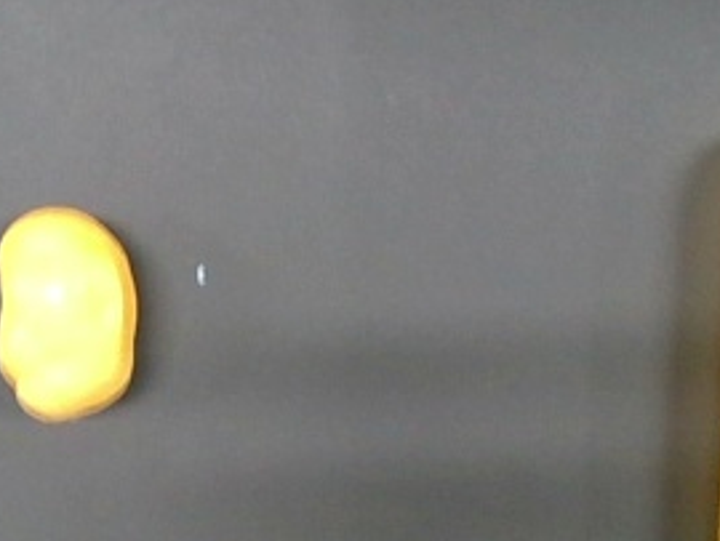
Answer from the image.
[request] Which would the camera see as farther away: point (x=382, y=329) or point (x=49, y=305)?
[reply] point (x=382, y=329)
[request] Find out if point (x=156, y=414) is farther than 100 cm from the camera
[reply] no
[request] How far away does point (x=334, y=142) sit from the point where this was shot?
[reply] 49.4 cm
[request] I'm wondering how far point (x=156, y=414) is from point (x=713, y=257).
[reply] 28.6 cm
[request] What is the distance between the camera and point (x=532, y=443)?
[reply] 52.8 cm
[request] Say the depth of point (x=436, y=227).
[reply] 50.6 cm
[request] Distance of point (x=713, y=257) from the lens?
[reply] 52.8 cm
